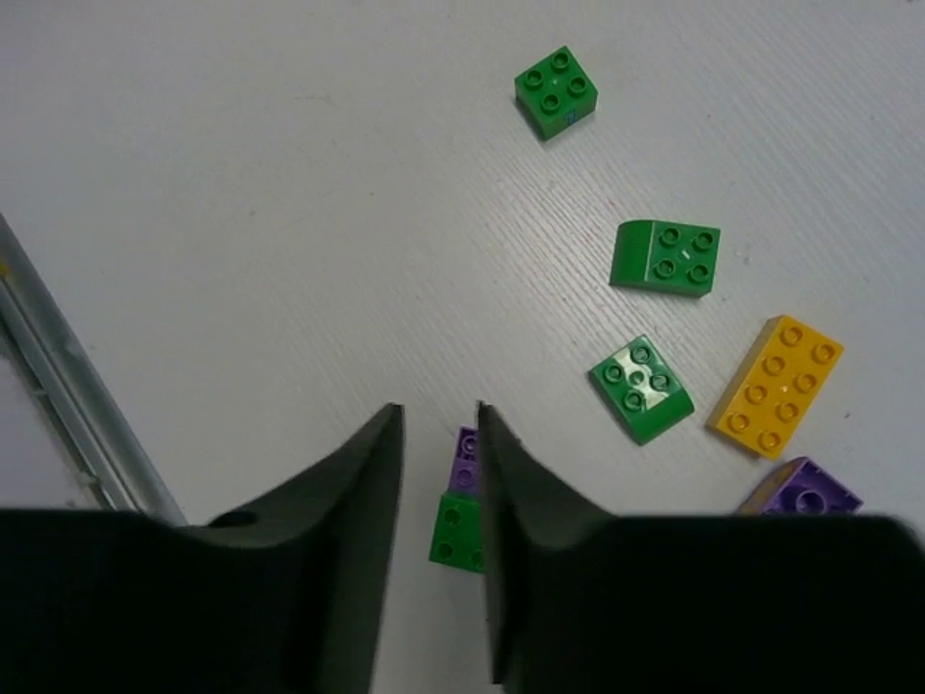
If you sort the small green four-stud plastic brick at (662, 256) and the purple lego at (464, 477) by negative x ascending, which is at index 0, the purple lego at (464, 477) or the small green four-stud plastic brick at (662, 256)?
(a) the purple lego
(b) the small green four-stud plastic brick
b
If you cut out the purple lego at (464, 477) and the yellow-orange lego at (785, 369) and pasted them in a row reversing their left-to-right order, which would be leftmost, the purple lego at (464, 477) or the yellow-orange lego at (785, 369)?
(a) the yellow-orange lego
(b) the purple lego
a
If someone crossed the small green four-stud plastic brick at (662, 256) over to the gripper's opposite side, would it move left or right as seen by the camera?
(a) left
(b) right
a
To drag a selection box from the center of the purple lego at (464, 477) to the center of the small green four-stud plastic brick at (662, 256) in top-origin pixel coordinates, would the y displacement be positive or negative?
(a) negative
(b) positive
a
